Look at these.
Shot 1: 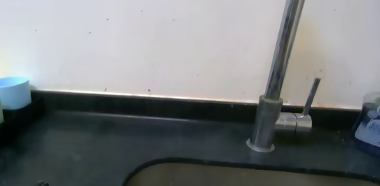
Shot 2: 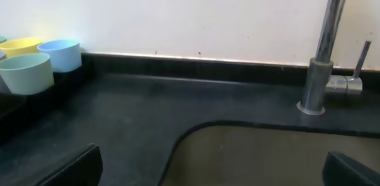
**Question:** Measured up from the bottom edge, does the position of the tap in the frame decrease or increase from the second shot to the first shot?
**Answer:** Decrease

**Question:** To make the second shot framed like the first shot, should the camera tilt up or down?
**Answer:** Up

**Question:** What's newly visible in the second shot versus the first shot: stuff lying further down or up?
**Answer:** Down

